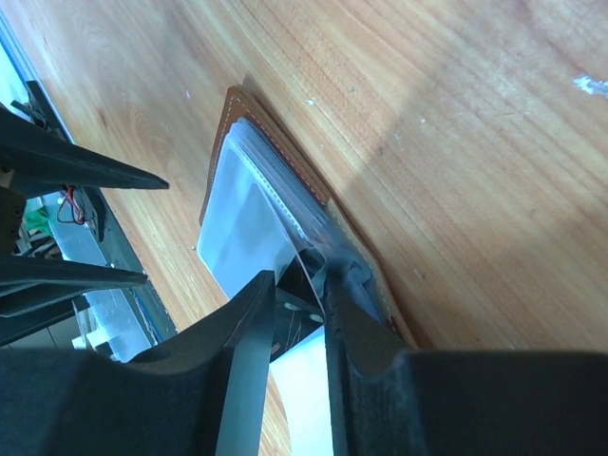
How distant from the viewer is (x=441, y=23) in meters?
0.090

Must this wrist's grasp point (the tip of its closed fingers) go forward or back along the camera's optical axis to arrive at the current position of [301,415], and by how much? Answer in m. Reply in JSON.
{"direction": "forward", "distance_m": 0.024}

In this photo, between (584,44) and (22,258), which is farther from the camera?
(22,258)

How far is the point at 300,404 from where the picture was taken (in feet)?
0.565

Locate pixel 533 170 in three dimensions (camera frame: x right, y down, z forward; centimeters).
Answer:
(4.9, -1.2, 8.6)

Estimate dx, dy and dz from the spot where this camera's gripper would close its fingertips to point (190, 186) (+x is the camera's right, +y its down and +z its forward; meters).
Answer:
(-0.062, -0.042, 0.084)

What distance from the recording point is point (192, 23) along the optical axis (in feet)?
0.561

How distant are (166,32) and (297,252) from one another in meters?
0.128

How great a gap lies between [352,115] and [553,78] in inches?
2.16

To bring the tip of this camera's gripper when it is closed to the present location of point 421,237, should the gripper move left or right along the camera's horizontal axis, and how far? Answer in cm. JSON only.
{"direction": "right", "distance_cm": 3.6}

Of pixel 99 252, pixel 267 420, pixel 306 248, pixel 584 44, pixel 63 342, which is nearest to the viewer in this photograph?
pixel 584 44

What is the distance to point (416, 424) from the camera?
0.104 feet

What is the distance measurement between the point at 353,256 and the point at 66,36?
0.319 metres

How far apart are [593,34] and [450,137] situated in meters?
0.034

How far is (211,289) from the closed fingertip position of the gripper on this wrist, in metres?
0.130

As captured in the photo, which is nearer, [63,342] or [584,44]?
[584,44]

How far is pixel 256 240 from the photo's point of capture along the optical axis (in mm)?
162

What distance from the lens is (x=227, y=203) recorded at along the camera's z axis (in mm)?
170

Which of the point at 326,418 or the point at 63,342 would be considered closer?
the point at 326,418

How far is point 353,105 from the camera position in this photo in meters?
0.118

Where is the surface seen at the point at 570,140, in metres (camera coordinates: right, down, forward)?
(0.052, -0.017, 0.078)

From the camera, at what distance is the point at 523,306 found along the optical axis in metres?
0.098

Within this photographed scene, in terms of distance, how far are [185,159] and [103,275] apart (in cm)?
8.2

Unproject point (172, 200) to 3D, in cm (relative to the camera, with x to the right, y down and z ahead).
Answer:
(-8.4, -1.7, 26.4)

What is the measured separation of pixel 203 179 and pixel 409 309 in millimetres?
132

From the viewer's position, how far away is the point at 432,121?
100 mm

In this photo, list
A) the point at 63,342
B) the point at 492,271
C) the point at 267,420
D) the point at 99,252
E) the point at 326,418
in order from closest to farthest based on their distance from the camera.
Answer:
1. the point at 492,271
2. the point at 326,418
3. the point at 267,420
4. the point at 99,252
5. the point at 63,342
